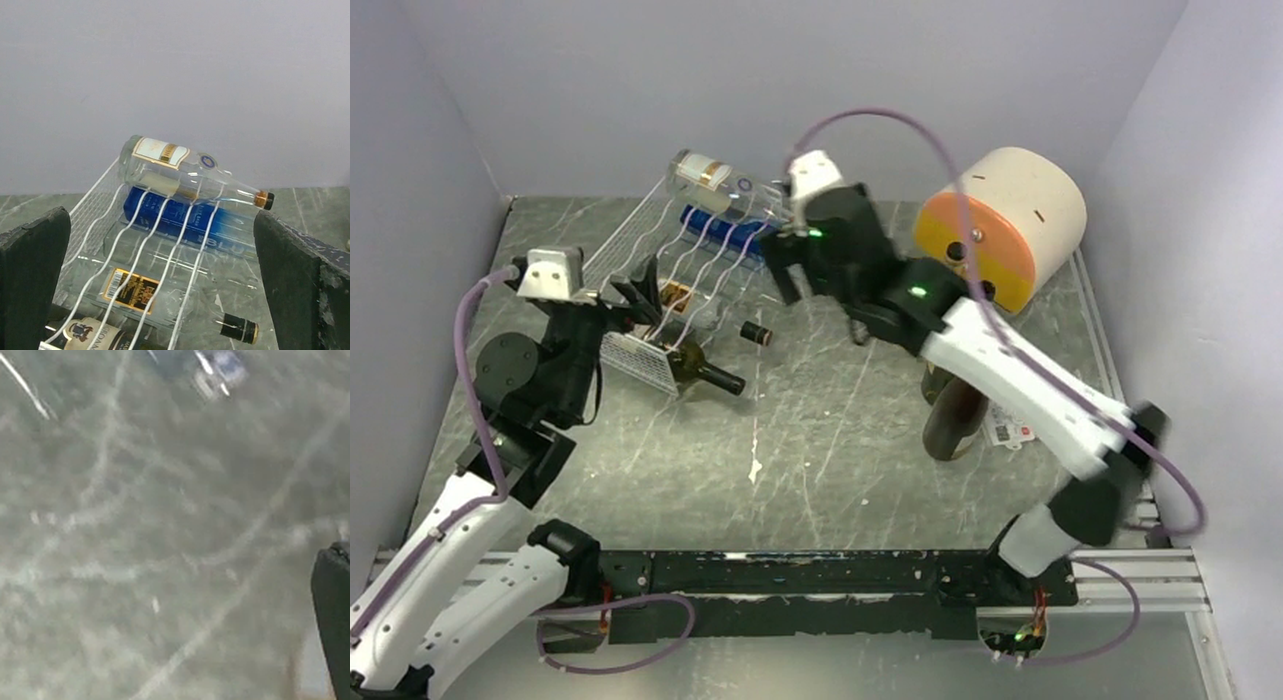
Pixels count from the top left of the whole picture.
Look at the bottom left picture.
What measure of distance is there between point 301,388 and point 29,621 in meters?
0.247

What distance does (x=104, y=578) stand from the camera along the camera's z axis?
465 mm

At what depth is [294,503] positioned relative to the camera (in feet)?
1.661

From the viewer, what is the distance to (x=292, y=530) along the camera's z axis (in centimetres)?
50.3

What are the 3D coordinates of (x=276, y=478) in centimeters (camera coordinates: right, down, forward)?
(6.8, -3.3, 50.6)

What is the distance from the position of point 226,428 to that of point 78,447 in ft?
0.337

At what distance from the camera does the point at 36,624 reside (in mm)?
449

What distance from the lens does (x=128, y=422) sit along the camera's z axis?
0.485m

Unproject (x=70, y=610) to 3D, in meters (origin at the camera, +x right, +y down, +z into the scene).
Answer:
(-0.065, 0.052, 0.456)

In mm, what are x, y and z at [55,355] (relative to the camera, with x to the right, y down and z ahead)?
(-80, -112, 479)

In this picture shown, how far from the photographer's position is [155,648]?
1.529 feet

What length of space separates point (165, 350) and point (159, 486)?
0.088m

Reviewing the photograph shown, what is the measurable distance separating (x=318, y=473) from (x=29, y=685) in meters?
0.238

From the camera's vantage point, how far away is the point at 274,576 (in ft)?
1.621

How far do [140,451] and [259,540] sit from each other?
0.324 ft

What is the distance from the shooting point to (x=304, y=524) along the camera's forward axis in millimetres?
506

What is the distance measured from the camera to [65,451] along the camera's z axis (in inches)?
18.54
